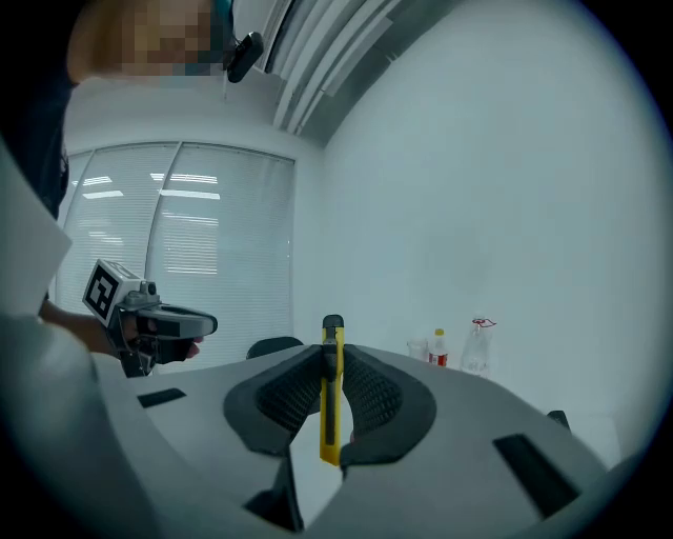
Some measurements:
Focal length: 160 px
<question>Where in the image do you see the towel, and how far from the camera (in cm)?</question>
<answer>towel not found</answer>
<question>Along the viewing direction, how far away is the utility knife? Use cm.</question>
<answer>9.5</answer>
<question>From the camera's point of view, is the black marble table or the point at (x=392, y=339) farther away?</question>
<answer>not in the image</answer>
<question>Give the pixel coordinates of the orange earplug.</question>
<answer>not found</answer>
